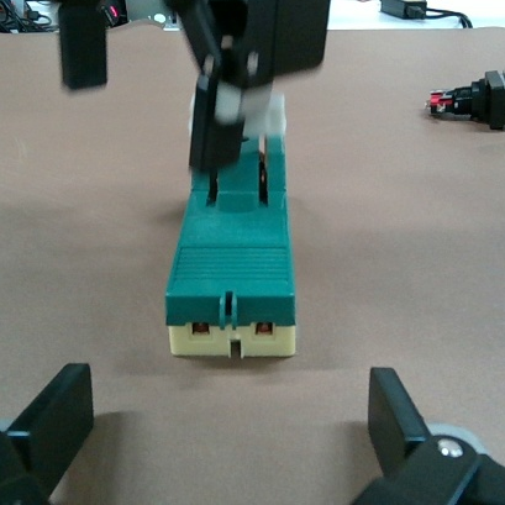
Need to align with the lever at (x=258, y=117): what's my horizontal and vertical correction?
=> Jog 1.0 centimeters to the right and 9.8 centimeters up.
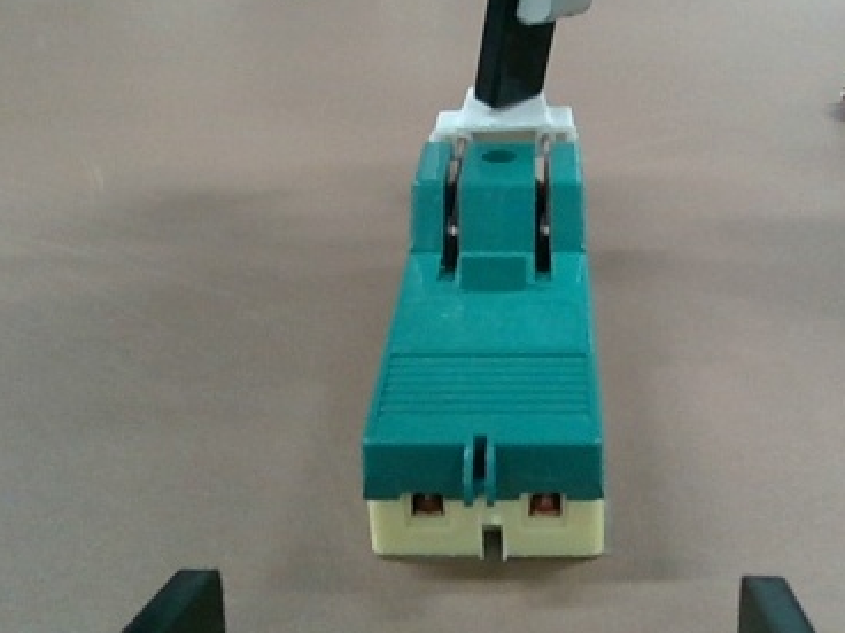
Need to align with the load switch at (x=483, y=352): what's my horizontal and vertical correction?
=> Jog 0.0 centimeters to the right and 4.9 centimeters up.
